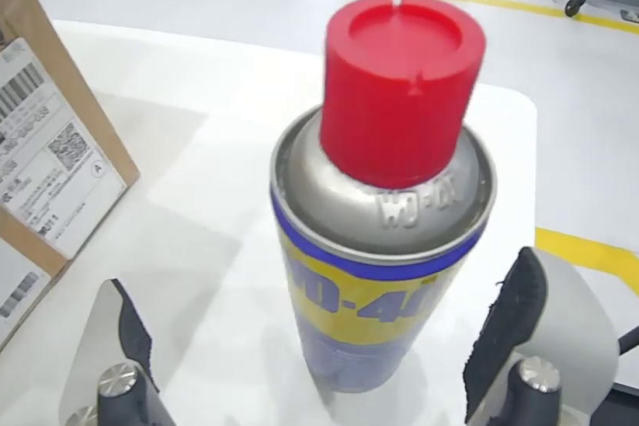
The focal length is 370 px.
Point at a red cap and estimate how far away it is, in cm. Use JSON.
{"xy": [404, 65], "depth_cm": 6.6}
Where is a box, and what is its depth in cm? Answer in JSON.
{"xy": [0, 162], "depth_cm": 20.5}
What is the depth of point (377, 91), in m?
0.07
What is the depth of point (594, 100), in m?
1.33
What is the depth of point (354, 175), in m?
0.09
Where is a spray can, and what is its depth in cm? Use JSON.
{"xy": [383, 190], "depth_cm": 8.6}
